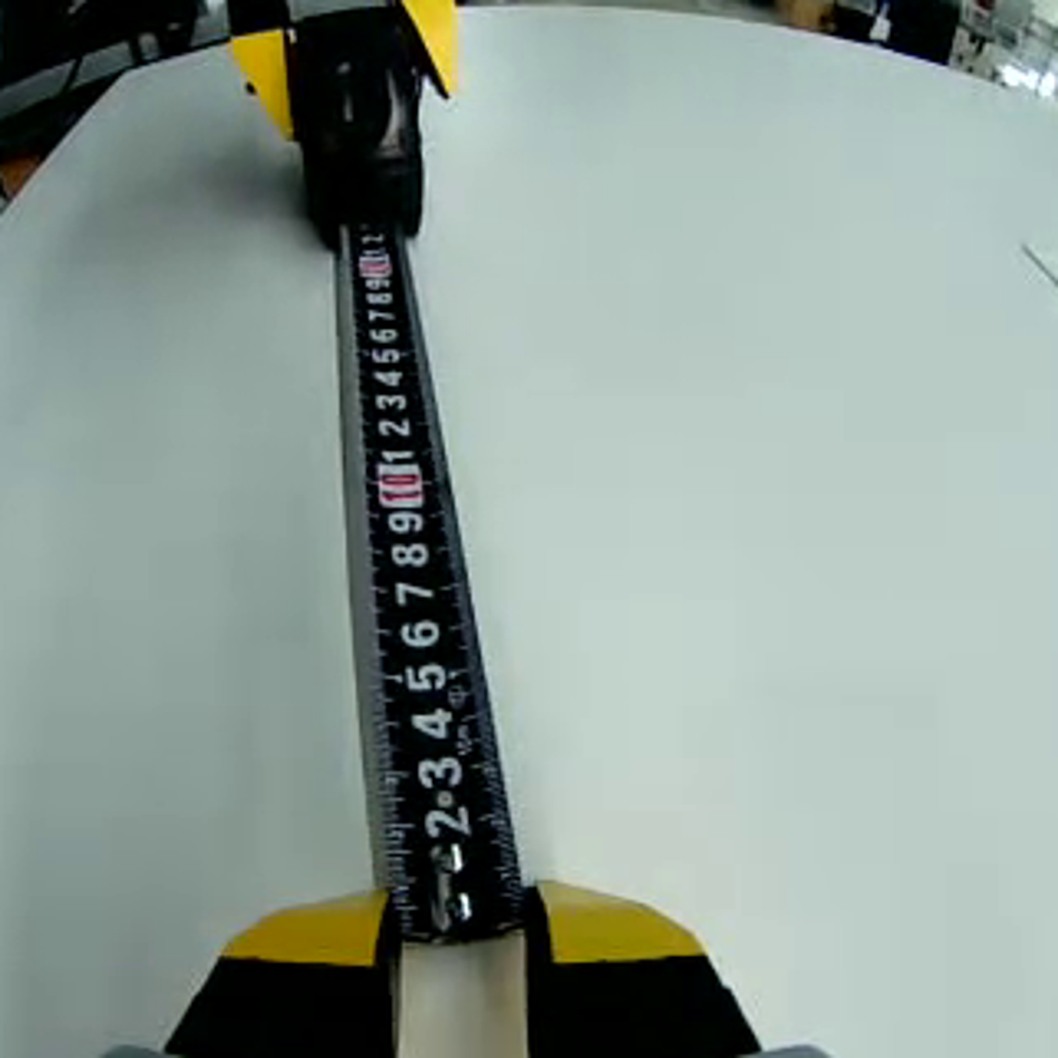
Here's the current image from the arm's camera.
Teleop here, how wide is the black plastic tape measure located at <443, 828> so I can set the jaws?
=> Approximately 2.4cm.
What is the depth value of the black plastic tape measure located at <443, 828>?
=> Approximately 11.5cm.
